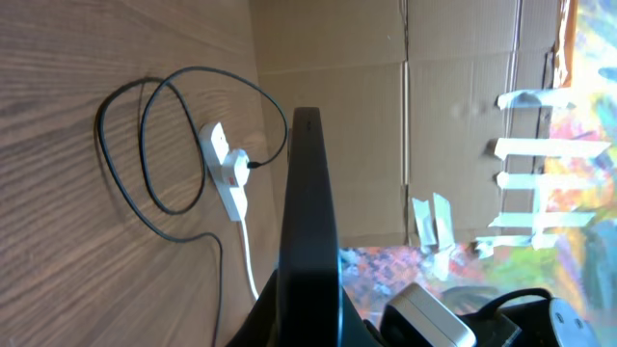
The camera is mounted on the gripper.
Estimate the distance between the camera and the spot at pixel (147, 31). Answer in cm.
37.9 cm
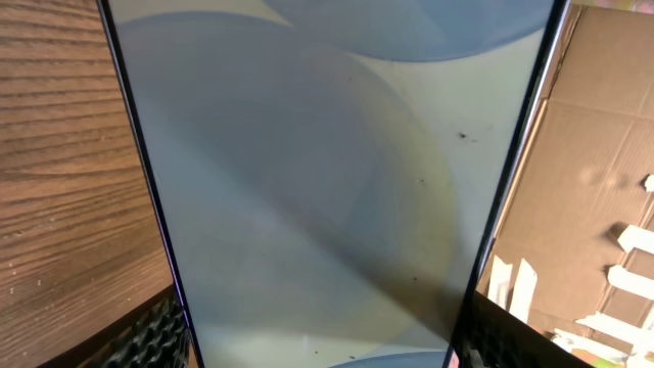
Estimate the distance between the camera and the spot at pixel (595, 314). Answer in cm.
86.1 cm
